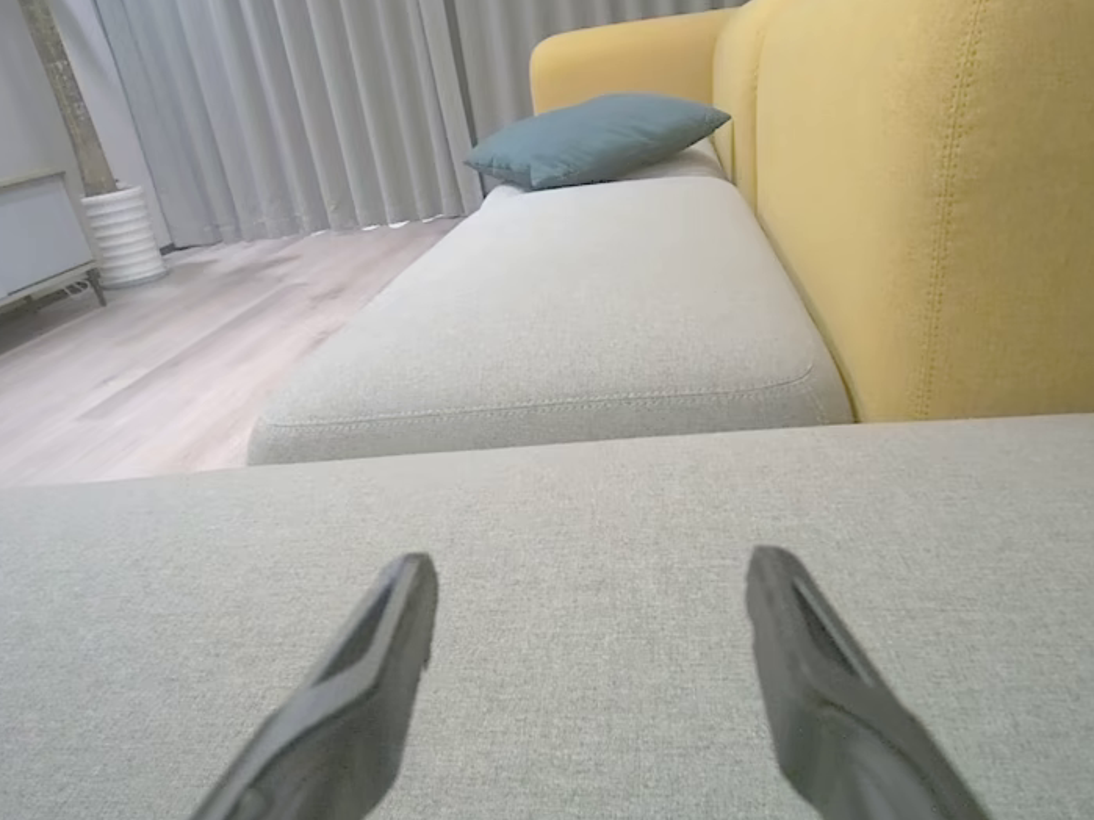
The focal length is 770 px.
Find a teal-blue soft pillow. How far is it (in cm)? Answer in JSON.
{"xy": [611, 135], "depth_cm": 162.7}
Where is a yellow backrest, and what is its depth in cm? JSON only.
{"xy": [1061, 147], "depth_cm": 47.0}
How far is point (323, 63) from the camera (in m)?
3.444
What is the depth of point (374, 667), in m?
0.086
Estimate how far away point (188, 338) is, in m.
2.320
